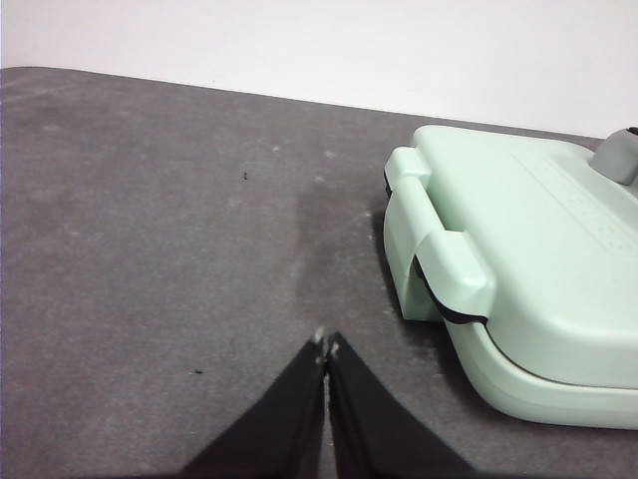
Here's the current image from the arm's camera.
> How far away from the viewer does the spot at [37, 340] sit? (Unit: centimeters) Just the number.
24.7
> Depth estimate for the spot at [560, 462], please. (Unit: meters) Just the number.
0.231
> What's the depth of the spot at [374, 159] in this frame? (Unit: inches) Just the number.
21.1
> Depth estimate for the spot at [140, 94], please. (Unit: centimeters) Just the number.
60.4
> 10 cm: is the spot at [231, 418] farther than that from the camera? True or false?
true
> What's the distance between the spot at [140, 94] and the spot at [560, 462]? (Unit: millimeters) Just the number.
606
